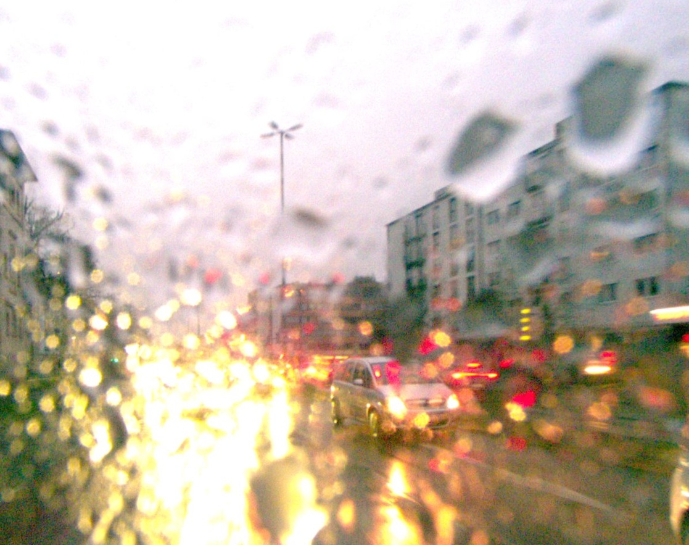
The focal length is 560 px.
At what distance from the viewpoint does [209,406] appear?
1313 cm

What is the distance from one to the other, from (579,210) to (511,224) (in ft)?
23.8

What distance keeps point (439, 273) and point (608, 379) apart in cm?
2949

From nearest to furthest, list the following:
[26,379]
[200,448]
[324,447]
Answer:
[324,447] < [200,448] < [26,379]

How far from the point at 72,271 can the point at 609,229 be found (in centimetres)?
3620

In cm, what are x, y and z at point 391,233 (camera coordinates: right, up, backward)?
(521, 440, -7267)

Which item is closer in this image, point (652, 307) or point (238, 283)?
point (238, 283)

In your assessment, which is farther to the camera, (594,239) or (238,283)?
(594,239)

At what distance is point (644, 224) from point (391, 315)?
33.7 m

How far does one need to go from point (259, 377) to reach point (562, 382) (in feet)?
66.6

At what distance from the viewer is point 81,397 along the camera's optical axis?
27112mm

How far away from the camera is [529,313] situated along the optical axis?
39032mm

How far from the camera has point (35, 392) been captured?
29290mm

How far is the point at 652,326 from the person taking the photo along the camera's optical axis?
4021 centimetres

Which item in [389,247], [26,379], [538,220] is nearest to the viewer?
[26,379]

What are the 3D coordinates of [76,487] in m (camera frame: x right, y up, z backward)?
(-3.75, -2.97, -7.02)

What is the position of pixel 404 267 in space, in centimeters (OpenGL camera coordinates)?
(655, 30, -6914)

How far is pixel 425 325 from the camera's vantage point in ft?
211

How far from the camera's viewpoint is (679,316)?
36.9 m

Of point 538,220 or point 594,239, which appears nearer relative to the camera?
point 594,239

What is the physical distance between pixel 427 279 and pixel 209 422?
52988 millimetres

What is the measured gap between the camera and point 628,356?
122 ft

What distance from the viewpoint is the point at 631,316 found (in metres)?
41.6
